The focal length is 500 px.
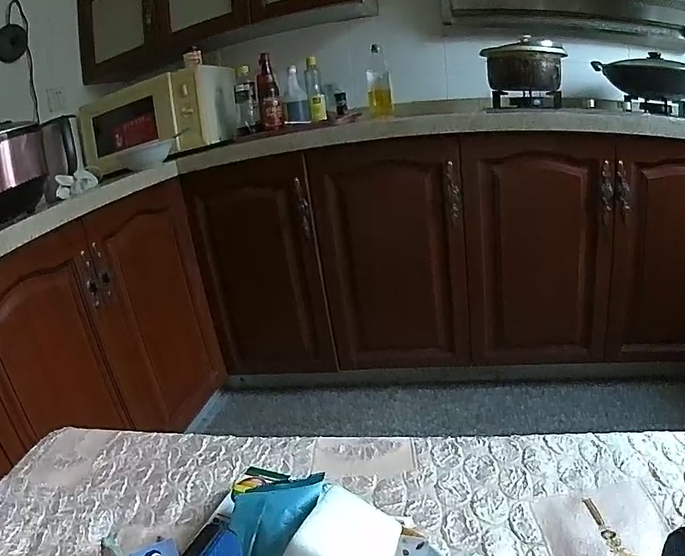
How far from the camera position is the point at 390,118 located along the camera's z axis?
1.262 meters

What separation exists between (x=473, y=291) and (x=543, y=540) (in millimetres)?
1066

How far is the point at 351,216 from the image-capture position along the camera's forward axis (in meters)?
1.349

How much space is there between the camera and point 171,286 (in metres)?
1.360

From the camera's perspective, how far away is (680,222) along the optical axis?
1130 mm

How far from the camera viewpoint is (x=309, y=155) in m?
1.319

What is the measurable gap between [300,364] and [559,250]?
84.1cm

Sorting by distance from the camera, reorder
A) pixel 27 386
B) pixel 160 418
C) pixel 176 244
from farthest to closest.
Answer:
pixel 176 244, pixel 160 418, pixel 27 386

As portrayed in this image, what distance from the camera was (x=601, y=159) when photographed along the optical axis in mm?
1139

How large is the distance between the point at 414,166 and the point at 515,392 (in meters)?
0.718

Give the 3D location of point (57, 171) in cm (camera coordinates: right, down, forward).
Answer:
(-75.9, -31.9, 115.6)

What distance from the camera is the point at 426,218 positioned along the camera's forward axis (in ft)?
4.281

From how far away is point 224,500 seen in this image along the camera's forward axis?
0.388 meters

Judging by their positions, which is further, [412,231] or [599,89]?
[599,89]

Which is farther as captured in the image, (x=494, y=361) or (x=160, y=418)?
(x=494, y=361)

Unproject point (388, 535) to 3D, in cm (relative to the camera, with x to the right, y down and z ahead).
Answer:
(2.5, 16.0, 28.3)

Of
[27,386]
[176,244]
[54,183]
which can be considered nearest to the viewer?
[27,386]

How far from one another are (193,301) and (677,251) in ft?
4.581

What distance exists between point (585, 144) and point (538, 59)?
0.314 metres

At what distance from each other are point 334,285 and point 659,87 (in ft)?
3.726

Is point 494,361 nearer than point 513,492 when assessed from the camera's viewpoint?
No

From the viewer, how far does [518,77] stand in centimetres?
130.5

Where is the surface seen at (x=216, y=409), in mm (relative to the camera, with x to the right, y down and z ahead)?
(-412, 398, 1530)
